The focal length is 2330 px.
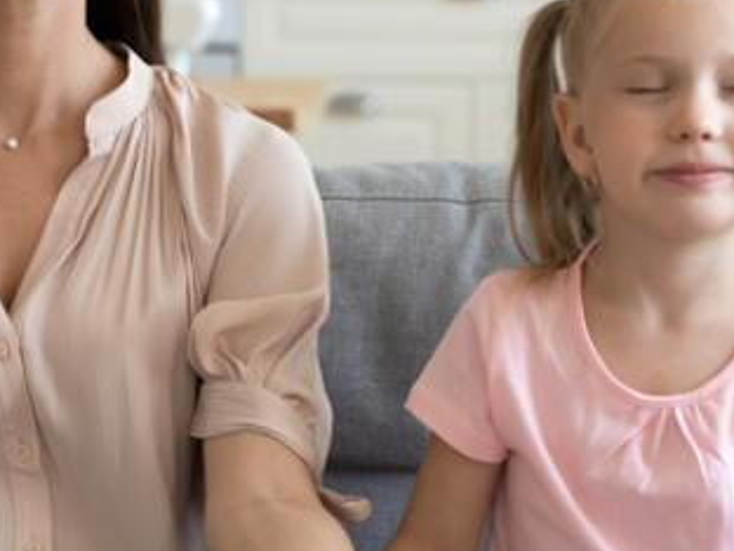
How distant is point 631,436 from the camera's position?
1.58m

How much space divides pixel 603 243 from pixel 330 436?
0.80 ft

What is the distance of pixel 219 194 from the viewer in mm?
1645

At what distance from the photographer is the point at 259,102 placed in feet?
9.51

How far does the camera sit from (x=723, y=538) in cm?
156

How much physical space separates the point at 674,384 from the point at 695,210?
0.45ft

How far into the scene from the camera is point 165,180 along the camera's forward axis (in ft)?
5.48

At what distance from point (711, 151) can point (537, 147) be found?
203mm

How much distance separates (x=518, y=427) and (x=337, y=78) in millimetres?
2809

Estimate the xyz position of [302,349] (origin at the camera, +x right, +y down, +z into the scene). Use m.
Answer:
(-0.04, 0.05, 1.61)

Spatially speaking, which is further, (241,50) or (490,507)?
(241,50)

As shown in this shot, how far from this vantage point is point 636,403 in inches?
62.3

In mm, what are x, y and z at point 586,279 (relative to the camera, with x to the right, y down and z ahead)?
(155, 2, 1654)

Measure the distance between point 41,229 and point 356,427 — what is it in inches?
11.1

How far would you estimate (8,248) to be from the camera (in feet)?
5.47

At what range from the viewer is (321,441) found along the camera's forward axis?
162 centimetres

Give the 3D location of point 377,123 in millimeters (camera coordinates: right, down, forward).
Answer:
(20, -284, 4355)

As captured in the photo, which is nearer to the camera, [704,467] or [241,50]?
[704,467]

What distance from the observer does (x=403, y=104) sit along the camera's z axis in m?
4.35

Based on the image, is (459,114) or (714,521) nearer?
(714,521)

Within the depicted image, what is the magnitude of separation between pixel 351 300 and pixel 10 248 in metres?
0.26
